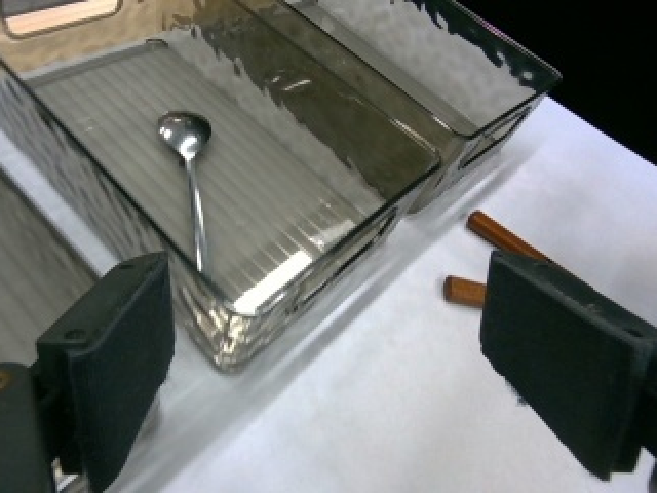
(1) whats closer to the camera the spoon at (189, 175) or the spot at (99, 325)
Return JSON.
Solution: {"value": "spot at (99, 325)"}
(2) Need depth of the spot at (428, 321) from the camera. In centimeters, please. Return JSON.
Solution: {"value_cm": 28.5}
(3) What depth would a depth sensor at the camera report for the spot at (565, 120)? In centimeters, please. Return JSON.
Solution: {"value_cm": 46.8}
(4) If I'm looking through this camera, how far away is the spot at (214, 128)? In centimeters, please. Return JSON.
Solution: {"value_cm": 32.7}
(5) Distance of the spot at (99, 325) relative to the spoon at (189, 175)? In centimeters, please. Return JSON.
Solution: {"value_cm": 24.2}
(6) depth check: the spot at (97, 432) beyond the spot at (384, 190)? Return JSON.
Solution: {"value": false}
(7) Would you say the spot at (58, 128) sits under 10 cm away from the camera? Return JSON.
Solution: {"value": false}
